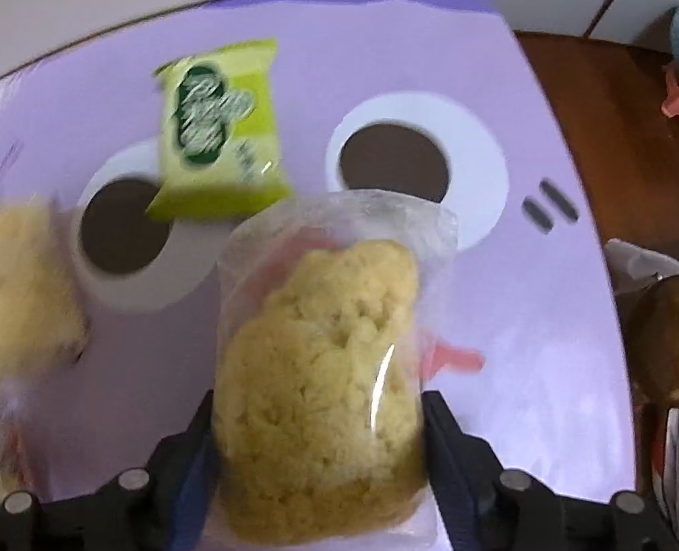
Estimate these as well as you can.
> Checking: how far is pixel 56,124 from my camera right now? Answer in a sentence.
The estimated depth of pixel 56,124 from the camera is 14.7 cm.
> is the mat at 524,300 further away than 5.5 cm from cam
Yes.
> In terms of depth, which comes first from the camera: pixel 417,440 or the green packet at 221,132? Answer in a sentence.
Measured from the camera, the closer of pixel 417,440 and the green packet at 221,132 is pixel 417,440.
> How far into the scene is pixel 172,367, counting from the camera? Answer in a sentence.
The picture puts pixel 172,367 at a depth of 12.6 cm.
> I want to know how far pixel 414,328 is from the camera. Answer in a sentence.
The picture puts pixel 414,328 at a depth of 9.7 cm.
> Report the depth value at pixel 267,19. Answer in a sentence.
The depth at pixel 267,19 is 15.9 cm.
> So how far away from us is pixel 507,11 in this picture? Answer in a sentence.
The camera sees pixel 507,11 at a depth of 89.7 cm.
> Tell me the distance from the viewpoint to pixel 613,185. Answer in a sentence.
The camera is separated from pixel 613,185 by 89.8 cm.
